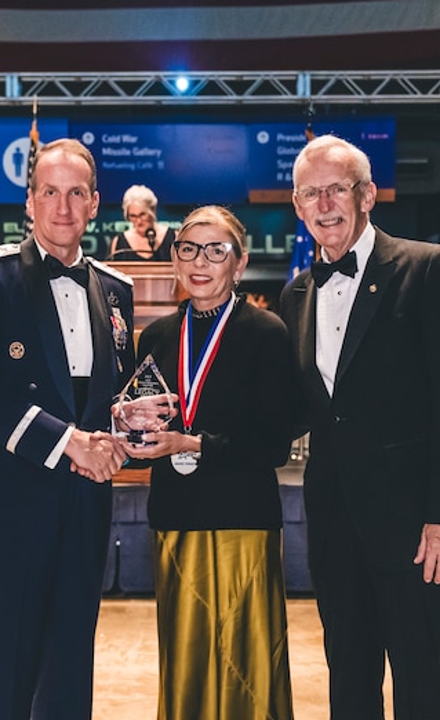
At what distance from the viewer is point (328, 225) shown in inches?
101

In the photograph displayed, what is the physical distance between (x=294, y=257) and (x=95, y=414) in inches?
276

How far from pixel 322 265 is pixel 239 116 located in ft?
36.3

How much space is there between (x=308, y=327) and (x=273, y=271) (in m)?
10.8

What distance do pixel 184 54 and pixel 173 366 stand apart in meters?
7.53

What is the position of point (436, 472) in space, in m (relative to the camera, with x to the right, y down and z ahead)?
(0.47, 0.24, 2.39)

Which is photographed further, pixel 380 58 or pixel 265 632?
pixel 380 58

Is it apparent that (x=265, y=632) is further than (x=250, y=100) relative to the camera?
No

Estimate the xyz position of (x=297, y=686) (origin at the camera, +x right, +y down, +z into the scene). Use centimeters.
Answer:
(31, 130, 436)

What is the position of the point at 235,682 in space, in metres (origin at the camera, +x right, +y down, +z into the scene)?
(0.04, 0.77, 2.63)

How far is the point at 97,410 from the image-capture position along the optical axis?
8.44 feet

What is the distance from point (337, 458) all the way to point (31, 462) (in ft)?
2.28

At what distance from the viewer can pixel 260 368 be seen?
2.67m

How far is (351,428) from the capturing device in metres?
2.47

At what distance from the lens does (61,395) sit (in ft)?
8.28

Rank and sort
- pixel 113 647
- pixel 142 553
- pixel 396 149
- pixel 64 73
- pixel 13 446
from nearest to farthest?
pixel 13 446, pixel 113 647, pixel 142 553, pixel 64 73, pixel 396 149

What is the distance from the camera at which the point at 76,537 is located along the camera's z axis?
2544 millimetres

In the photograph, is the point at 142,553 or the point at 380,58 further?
the point at 380,58

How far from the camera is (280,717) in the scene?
2665mm

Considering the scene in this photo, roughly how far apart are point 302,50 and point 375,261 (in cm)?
745

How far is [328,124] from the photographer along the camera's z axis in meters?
11.1

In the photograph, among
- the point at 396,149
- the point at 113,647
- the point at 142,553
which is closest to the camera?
the point at 113,647

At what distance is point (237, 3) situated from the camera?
9.51 metres
